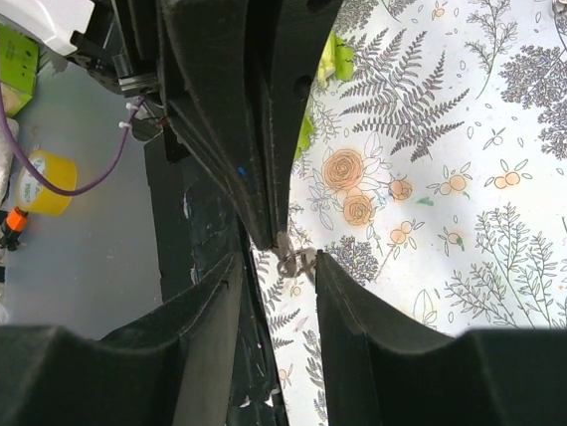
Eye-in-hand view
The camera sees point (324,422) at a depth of 31 cm.
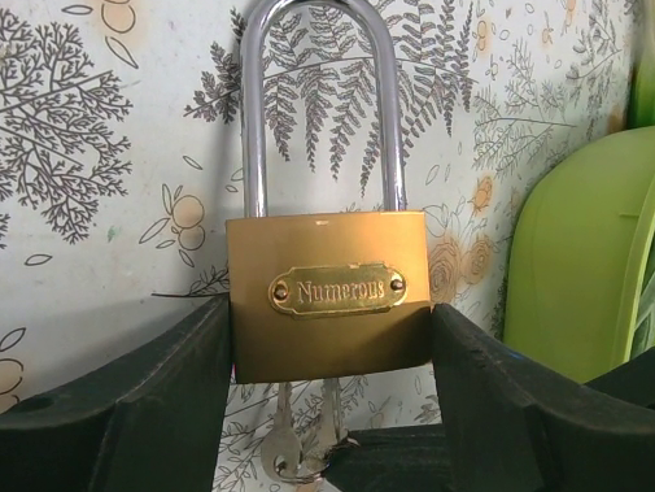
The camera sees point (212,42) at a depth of 14 cm.
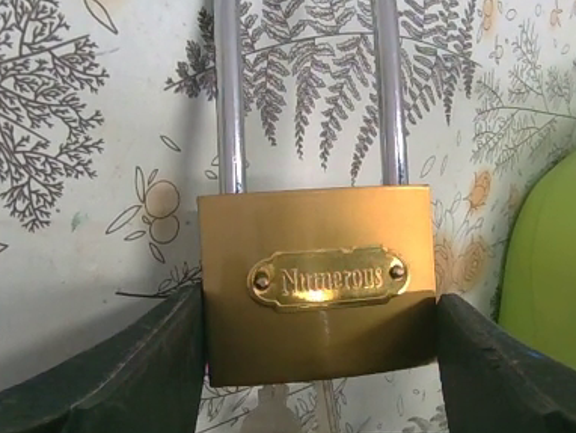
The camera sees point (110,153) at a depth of 14 cm.
